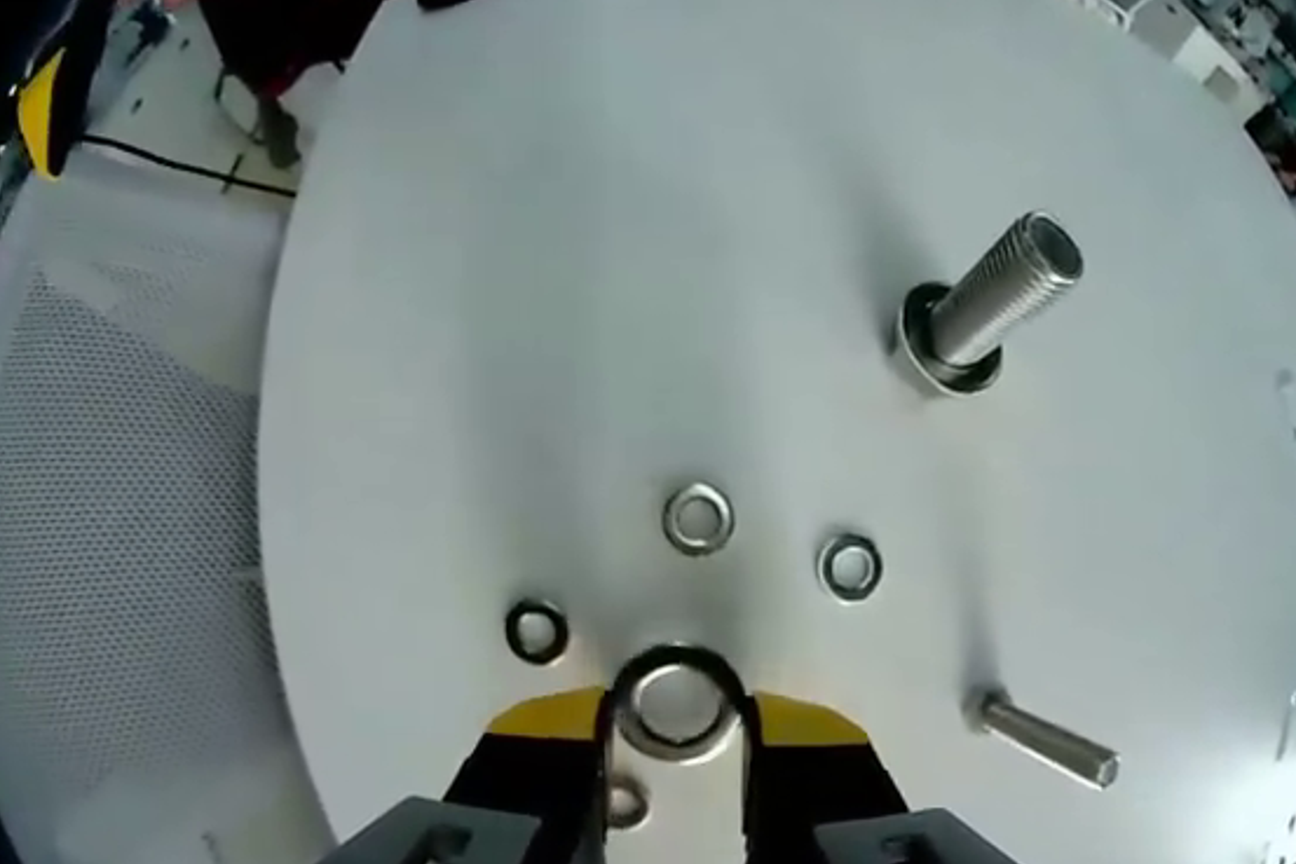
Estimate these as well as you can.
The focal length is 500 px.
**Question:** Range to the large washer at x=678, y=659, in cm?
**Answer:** Approximately 12.2 centimetres

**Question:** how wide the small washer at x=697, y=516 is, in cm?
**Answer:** Approximately 1.9 centimetres

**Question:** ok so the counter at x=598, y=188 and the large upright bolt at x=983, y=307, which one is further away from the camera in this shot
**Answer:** The counter

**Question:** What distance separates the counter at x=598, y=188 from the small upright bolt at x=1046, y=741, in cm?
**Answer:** Approximately 20.9 centimetres

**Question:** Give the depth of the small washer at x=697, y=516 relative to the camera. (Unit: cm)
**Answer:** Approximately 13.0 centimetres

